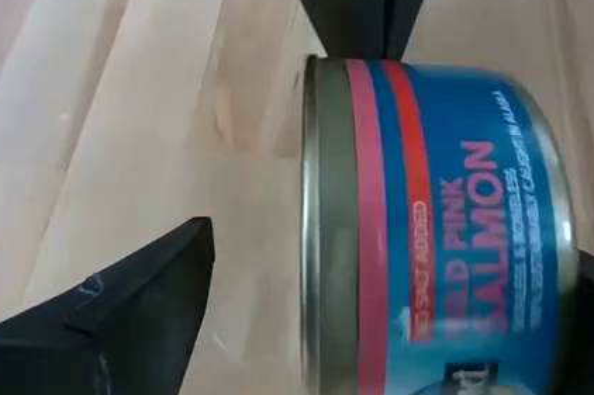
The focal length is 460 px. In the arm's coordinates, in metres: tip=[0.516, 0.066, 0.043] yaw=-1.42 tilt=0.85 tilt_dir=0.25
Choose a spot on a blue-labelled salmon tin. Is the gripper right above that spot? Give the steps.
Blue-labelled salmon tin: at (432, 236)
Where the gripper would land: (360, 239)
Offset right in the image ~ 0.011 m
Offset up in the image ~ -0.012 m
Image right, in the arm's axes = (cos(yaw), sin(yaw)) = (cos(-1.42), sin(-1.42)) = (0.150, -0.989)
Image up, in the arm's axes = (-sin(yaw), cos(yaw)) = (0.989, 0.150)
Move = offset right * image right + offset up * image up = 0.011 * (0.150, -0.989) + (-0.012) * (0.989, 0.150) = (-0.010, -0.013) m
Target = tip + move = (0.516, 0.066) + (-0.010, -0.013) = (0.506, 0.053) m
Distance to move = sqrt((-0.010)**2 + (-0.013)**2) = 0.016 m
Lined up (within 0.02 m)? 0.016 < 0.02, so yes
